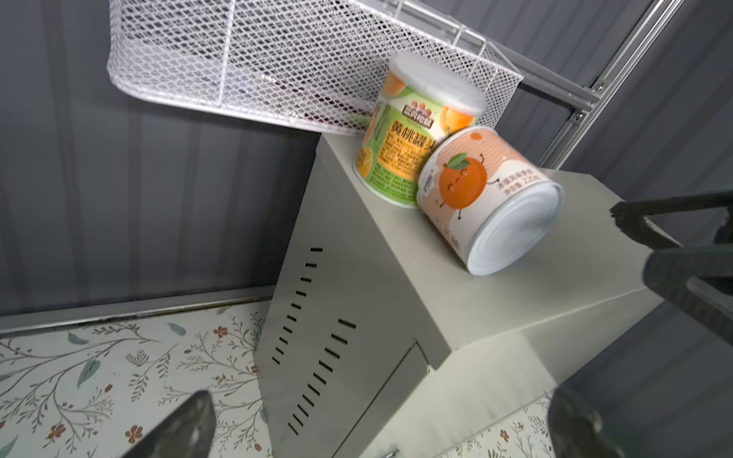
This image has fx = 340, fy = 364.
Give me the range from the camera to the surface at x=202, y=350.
Roughly 48.6 centimeters.

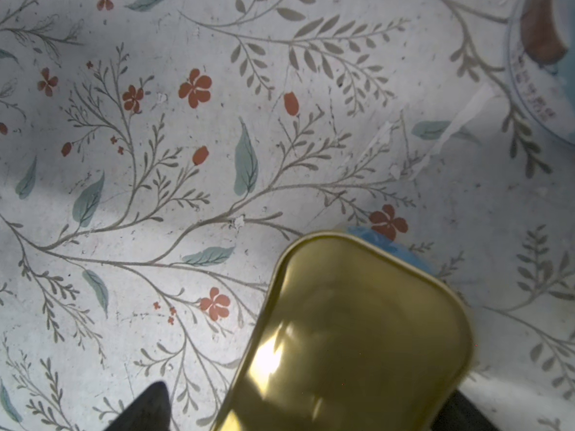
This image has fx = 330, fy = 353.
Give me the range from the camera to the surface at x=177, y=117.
Roughly 15.9 centimeters.

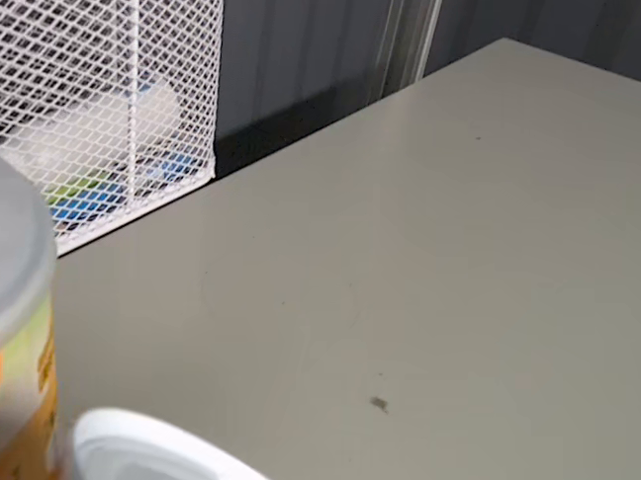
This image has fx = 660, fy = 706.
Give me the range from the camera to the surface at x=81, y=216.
Roughly 26.6 centimeters.

